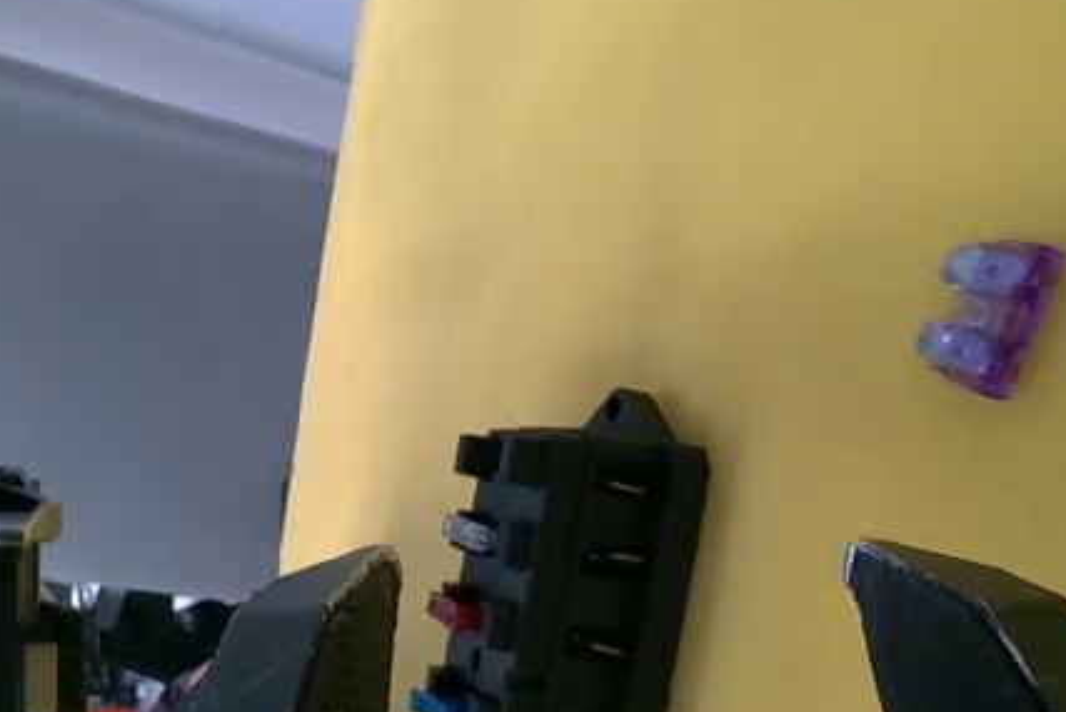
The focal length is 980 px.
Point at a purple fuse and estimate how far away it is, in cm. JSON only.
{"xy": [1002, 278], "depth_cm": 11.3}
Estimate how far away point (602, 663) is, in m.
0.171
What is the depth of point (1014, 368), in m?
0.112
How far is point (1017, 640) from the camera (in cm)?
7.2
